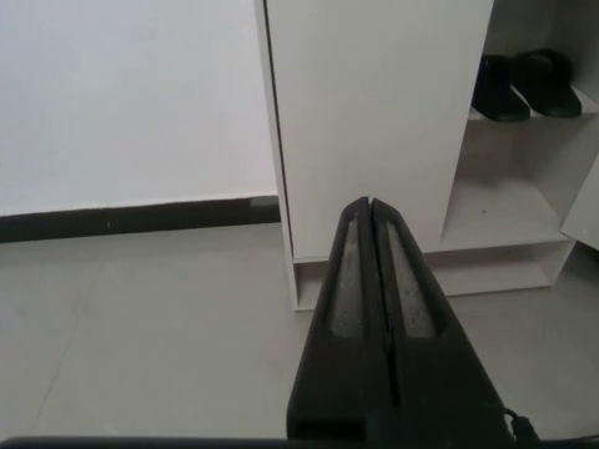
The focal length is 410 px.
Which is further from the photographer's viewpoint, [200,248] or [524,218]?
[200,248]

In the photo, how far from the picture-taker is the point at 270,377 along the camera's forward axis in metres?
0.640

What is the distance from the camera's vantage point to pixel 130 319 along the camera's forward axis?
0.739 m

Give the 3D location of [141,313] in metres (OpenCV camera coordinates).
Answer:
(-0.277, 0.158, 0.748)

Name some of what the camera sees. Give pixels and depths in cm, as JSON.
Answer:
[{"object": "pale tiled floor", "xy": [101, 337], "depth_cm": 71.8}]

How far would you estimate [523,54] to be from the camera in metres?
0.663

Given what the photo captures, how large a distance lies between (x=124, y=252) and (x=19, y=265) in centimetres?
20.0

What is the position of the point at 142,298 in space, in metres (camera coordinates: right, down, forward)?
(-0.283, 0.135, 0.771)

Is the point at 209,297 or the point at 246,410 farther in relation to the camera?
the point at 209,297

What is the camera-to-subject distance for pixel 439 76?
453 mm

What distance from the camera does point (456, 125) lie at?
49.6 centimetres

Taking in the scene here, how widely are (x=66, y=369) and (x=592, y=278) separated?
942 millimetres

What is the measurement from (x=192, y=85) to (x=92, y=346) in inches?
18.38

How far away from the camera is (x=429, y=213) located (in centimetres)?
58.8

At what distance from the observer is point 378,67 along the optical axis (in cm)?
44.1

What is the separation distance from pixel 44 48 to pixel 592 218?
88.9cm

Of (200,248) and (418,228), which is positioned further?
(200,248)

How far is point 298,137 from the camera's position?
48.5cm
